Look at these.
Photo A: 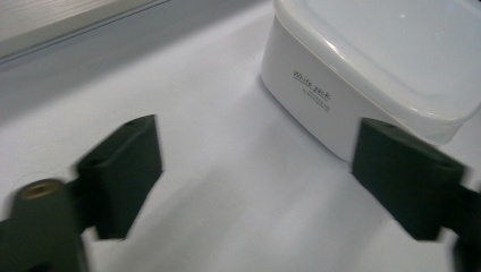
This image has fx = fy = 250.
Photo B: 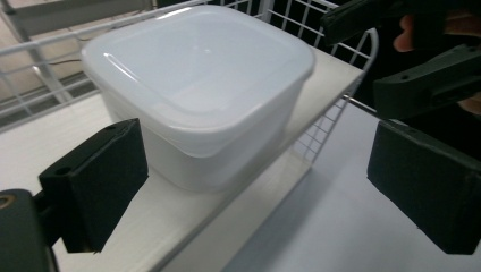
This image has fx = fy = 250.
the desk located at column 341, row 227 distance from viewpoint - 367 millimetres.
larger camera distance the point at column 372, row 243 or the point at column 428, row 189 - The point at column 372, row 243.
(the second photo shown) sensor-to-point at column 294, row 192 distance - 396 millimetres.
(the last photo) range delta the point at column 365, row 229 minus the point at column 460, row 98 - 260 millimetres.
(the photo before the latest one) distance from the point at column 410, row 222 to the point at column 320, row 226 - 66 millimetres.
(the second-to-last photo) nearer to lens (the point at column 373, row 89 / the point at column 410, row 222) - The point at column 410, row 222.
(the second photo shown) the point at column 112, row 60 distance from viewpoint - 145 millimetres.
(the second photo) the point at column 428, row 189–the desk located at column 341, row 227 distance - 334 millimetres.
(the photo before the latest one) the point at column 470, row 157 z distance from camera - 179 millimetres.
